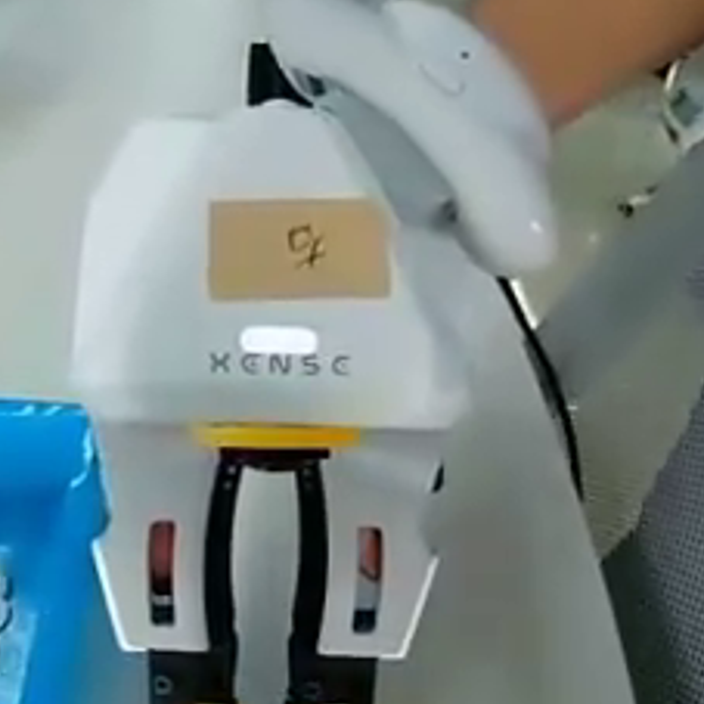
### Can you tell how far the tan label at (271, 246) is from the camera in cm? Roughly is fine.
9

